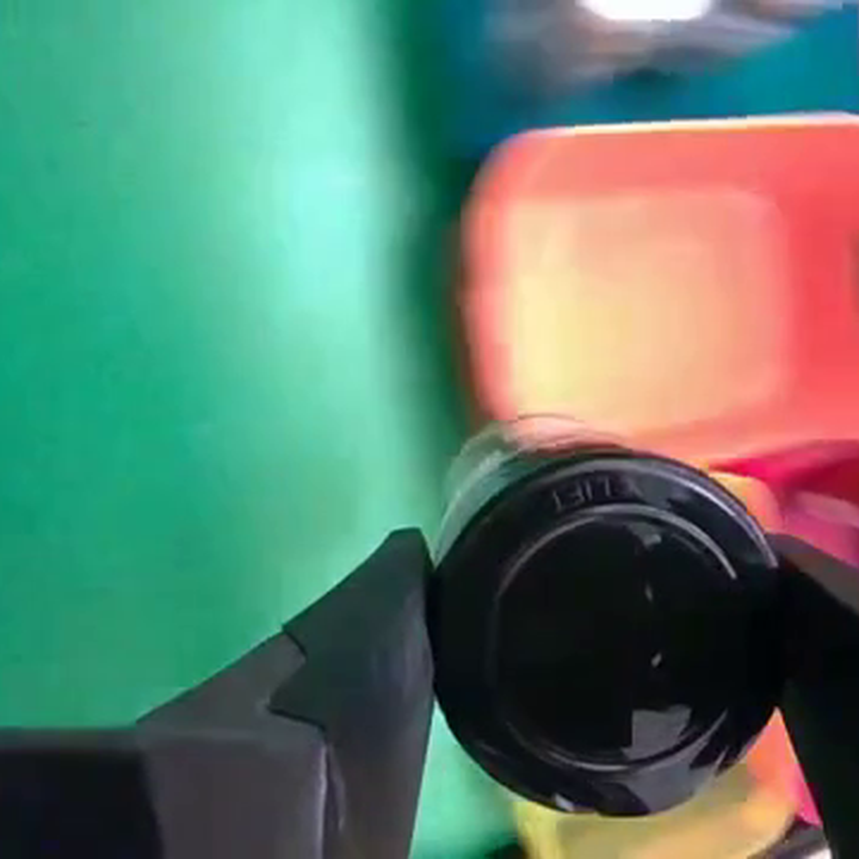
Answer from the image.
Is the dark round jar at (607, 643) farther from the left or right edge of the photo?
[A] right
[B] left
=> B
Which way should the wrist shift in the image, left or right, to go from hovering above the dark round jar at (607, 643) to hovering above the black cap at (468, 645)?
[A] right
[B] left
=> B
